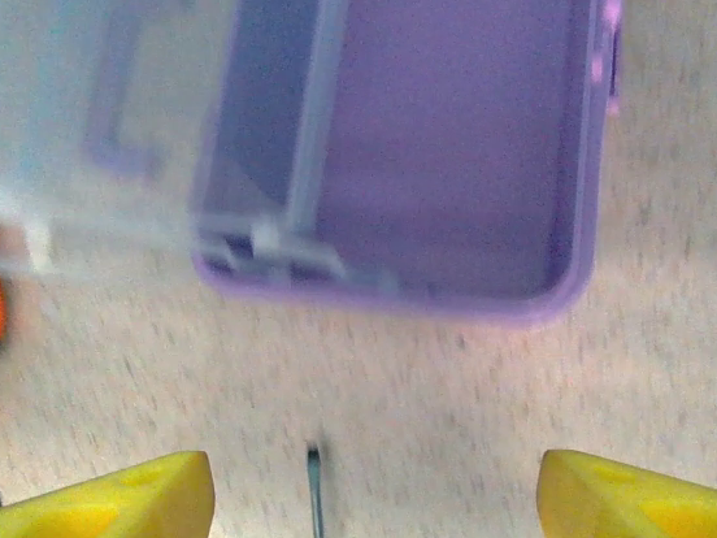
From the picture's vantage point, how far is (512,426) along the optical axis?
9.05 inches

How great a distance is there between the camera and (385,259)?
260mm

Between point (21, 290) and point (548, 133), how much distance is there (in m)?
0.326

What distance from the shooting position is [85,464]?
286 millimetres

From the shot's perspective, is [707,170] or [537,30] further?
[537,30]

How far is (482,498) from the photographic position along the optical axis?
0.227 meters

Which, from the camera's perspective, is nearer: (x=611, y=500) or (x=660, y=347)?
(x=611, y=500)

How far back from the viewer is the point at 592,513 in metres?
0.070

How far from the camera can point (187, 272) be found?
0.293m

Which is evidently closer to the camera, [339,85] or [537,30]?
[537,30]

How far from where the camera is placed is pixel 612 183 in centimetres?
24.0

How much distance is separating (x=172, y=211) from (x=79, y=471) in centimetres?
15.8

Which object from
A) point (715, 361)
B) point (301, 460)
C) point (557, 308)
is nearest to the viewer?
point (557, 308)

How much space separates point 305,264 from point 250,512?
144 mm

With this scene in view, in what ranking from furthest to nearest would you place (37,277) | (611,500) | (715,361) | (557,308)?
(37,277) → (715,361) → (557,308) → (611,500)

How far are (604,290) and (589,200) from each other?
0.249ft

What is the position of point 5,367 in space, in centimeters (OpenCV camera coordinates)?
(-22.0, 6.1, 31.5)

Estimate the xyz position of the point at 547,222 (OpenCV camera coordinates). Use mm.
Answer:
(90, -22, 241)

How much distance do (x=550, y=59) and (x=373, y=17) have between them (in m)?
0.100

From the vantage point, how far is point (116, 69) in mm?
336

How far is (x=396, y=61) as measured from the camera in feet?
0.920

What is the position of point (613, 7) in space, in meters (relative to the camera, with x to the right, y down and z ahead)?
(0.093, -0.095, 0.185)
